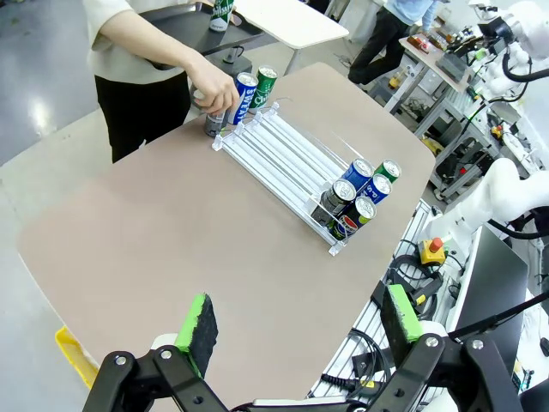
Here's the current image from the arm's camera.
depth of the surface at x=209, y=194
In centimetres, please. 64.3cm
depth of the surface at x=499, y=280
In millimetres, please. 959mm
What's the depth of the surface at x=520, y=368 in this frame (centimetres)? 79.9cm
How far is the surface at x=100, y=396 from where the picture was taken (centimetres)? 7.4cm
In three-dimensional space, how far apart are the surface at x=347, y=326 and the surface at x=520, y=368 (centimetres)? 89.3cm
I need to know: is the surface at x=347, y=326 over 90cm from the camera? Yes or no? no
